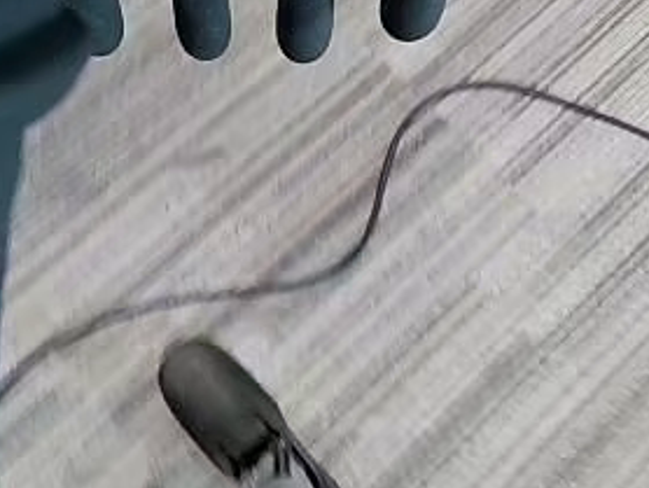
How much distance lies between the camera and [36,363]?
1.822 feet

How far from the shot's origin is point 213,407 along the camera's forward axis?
555mm

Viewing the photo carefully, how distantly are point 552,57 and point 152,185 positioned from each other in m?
0.371

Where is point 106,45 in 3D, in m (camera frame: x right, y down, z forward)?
(-0.046, -0.042, 0.149)

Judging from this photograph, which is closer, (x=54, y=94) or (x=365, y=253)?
(x=54, y=94)

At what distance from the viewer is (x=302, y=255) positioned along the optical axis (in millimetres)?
609

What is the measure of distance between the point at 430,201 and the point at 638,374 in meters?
0.211

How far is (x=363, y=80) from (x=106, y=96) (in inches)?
8.83

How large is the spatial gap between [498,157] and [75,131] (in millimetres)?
363

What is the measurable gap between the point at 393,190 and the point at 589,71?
0.690ft

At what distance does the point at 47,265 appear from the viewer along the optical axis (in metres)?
0.575

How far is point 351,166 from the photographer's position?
2.075 ft

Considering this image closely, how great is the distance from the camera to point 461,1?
0.680m

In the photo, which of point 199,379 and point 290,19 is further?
point 199,379

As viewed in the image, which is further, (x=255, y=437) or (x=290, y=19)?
(x=255, y=437)

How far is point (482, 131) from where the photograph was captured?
65.7 cm

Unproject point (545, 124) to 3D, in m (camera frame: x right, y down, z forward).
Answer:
(0.190, -0.104, 0.665)

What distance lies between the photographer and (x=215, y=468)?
22.04 inches

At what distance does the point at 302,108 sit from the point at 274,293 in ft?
0.538

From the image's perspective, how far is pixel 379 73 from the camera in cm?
65.5

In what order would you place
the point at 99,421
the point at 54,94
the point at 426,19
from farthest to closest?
the point at 99,421 → the point at 426,19 → the point at 54,94

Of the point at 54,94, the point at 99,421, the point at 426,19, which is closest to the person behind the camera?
the point at 54,94

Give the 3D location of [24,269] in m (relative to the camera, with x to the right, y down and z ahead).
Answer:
(-0.242, 0.021, 0.572)
